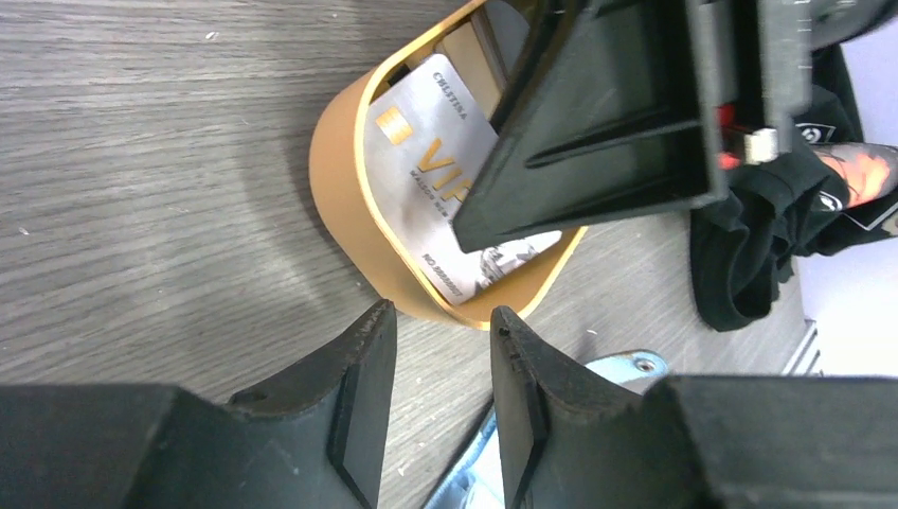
How far are the pincers' tips from the silver VIP card (mm)? Roughly is fine. Number only.
=> 62
How far do I need to slide sideways to line up with the tan dish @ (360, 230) (mm)? Roughly is fine. Number only. Count right as positive.
=> -25
Forward gap along the gripper's axis between gripper tips and the tan dish (mm)? Roughly is fine. Number only.
=> 16
